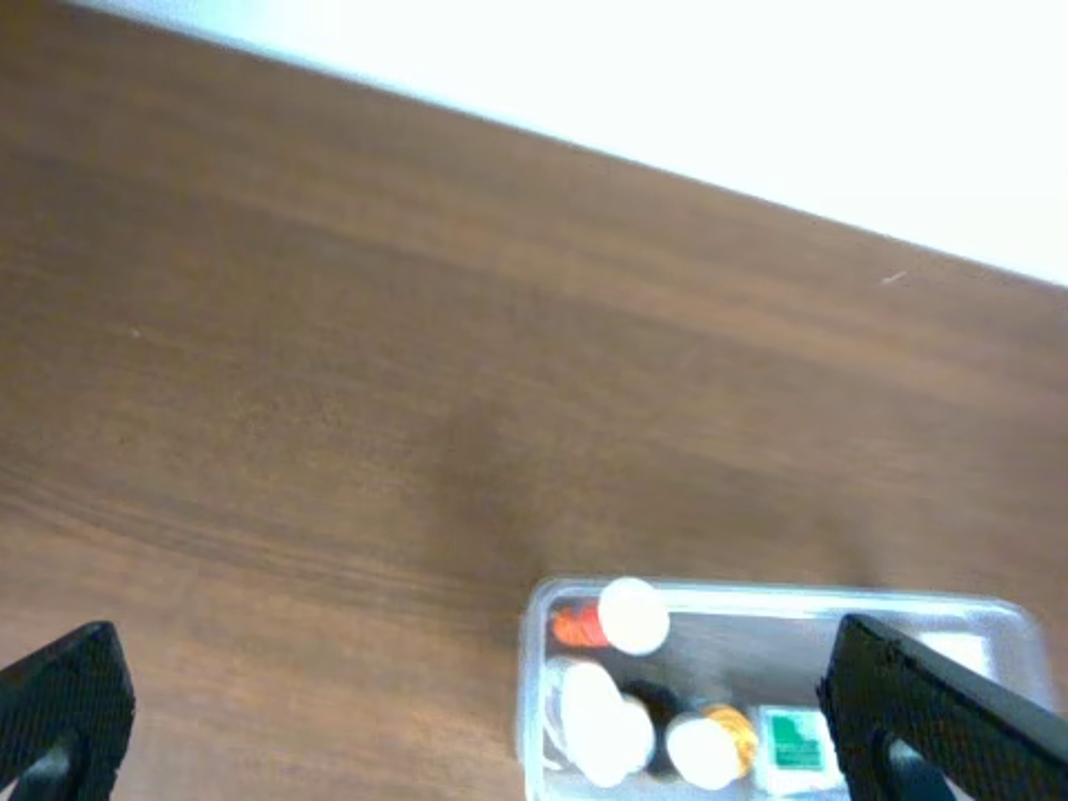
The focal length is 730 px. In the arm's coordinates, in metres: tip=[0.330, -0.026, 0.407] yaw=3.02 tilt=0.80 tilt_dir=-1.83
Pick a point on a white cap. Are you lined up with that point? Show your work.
White cap: pixel (633, 612)
Spot straight below the gripper: (394, 650)
Offset right in the picture ≈ 0.119 m
Offset up in the picture ≈ 0.021 m
Picture right, in the arm's axes = (cos(yaw), sin(yaw)) = (cos(3.02), sin(3.02)) = (-0.993, 0.121)
Picture up, in the arm's axes = (-sin(yaw), cos(yaw)) = (-0.121, -0.993)
Move = offset right × picture right + offset up × picture up = 0.119 × (-0.993, 0.121) + 0.021 × (-0.121, -0.993) = (-0.121, -0.006) m
Target = tip + move = (0.330, -0.026) + (-0.121, -0.006) = (0.209, -0.032) m
Distance to move = √((-0.121)² + (-0.006)²) = 0.121 m
Lined up (within 0.02 m)? 0.121 ≥ 0.02, so no
